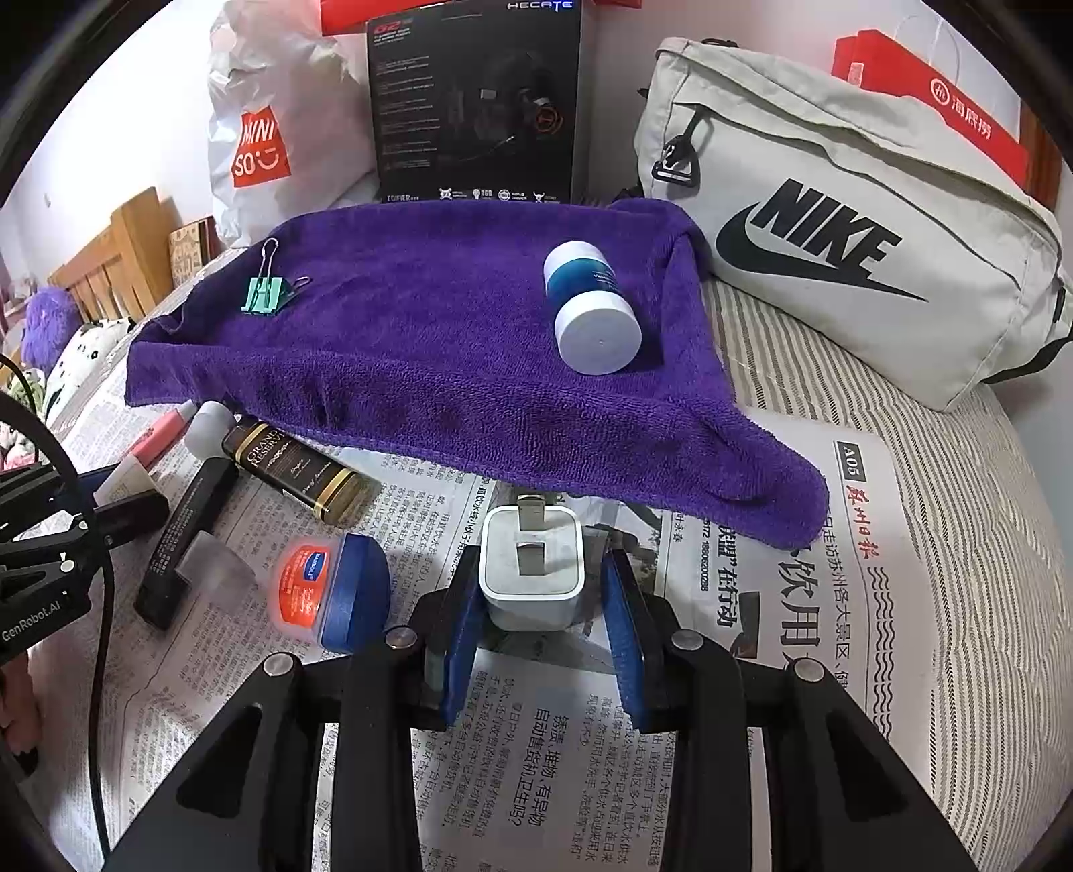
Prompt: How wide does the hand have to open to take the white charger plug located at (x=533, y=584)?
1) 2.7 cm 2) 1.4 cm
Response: 1)

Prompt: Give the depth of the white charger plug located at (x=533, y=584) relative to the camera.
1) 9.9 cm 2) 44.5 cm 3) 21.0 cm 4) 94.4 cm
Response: 1)

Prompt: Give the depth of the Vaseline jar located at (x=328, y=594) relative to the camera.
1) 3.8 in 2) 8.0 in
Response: 1)

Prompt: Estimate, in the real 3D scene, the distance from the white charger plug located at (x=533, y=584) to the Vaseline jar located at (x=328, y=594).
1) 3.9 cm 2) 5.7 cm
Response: 2)

